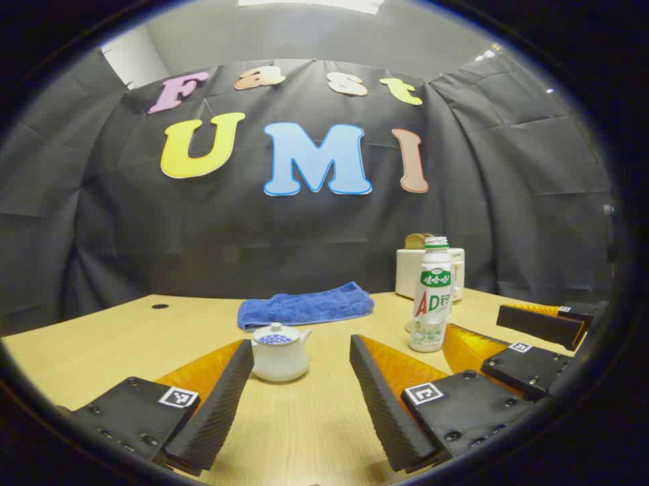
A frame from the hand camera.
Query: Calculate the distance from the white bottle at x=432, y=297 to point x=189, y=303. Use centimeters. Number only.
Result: 68.5
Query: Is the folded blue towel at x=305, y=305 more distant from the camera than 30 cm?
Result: Yes
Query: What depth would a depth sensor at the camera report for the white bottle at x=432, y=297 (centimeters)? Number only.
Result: 28.0
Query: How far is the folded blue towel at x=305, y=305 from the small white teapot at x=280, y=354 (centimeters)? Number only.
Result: 28.9
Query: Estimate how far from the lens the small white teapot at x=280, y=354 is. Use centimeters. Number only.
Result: 23.5
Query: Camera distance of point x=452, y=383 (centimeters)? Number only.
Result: 6.1
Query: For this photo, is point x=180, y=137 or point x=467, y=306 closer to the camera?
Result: point x=467, y=306
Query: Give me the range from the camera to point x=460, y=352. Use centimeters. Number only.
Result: 10.0
